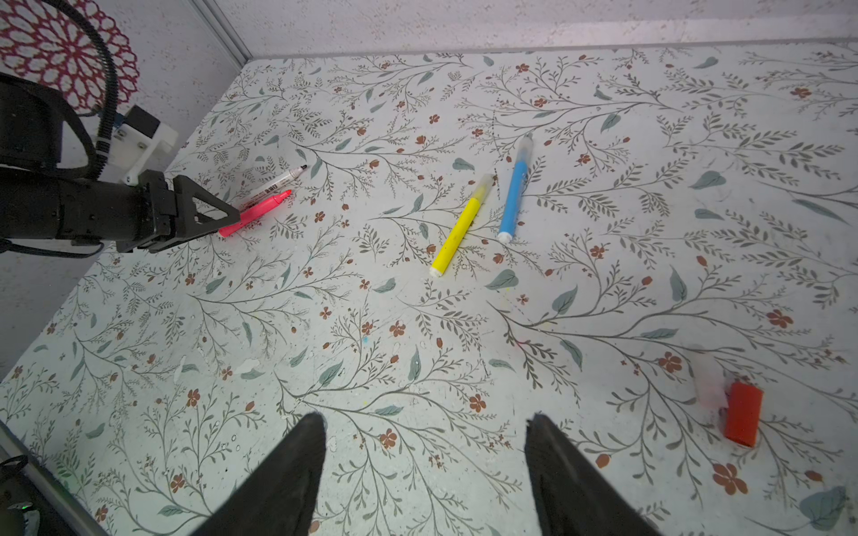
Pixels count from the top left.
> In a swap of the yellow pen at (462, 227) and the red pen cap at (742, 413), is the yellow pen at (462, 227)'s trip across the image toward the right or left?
right
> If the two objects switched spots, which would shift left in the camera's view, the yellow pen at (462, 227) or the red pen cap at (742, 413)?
the red pen cap
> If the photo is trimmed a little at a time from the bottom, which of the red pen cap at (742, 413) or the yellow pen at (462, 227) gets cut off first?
the red pen cap
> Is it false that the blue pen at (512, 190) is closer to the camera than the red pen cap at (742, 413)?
yes
